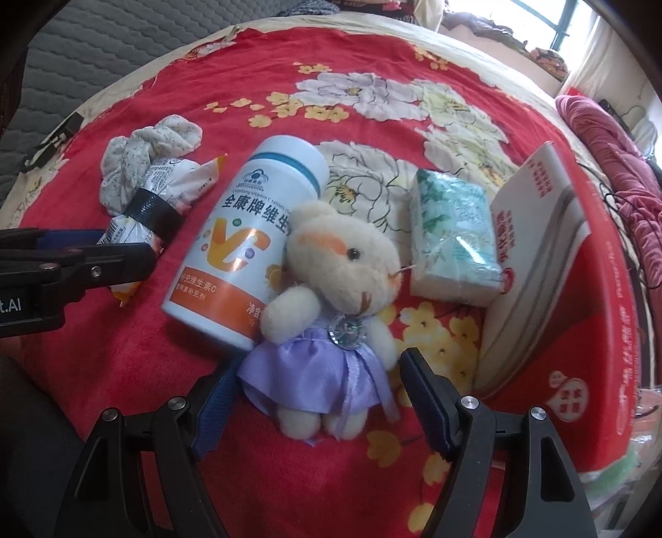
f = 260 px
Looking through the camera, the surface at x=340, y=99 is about 22.8 cm away.
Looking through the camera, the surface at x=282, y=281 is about 10.9 cm away.
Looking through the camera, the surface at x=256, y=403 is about 9.7 cm away.
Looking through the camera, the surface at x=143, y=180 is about 12.2 cm away.
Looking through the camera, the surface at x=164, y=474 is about 4.0 cm away.
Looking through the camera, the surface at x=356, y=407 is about 9.1 cm away.
